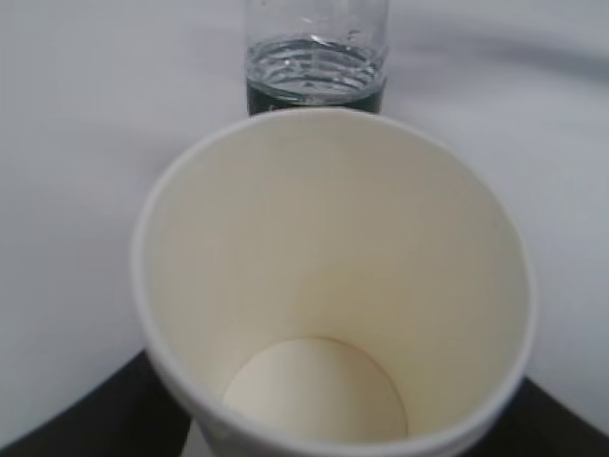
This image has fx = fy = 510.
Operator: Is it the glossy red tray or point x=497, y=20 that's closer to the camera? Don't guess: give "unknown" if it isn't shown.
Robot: unknown
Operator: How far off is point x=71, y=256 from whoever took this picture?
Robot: approximately 22.5 cm
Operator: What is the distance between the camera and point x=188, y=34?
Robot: approximately 39.9 cm
